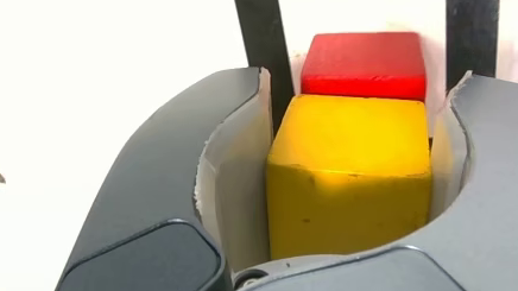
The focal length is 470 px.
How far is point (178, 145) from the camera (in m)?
0.09
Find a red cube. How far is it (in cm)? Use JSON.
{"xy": [381, 65], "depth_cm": 14.4}
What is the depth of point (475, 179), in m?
0.07
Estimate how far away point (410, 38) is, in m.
0.17
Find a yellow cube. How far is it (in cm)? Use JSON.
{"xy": [349, 158], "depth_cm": 11.3}
